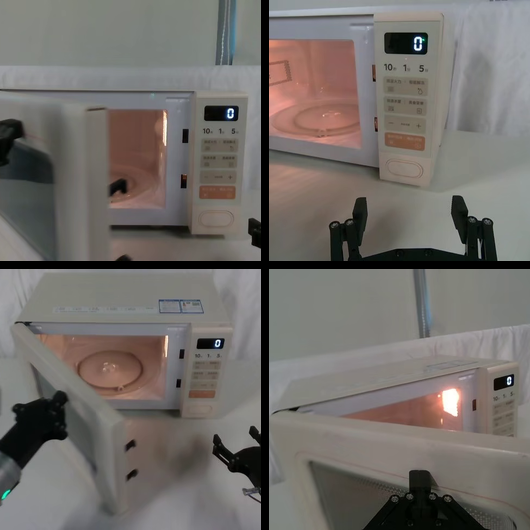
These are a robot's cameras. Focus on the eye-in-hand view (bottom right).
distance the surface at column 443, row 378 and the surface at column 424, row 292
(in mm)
Estimated: 701 millimetres.
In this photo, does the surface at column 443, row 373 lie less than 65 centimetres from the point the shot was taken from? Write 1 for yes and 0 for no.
1
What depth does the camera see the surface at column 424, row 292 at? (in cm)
92.8 centimetres, roughly.
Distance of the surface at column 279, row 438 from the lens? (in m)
Around 0.264 metres.
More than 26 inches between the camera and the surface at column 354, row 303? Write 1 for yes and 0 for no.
1
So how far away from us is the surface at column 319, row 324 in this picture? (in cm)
Estimated at 83.2 centimetres.
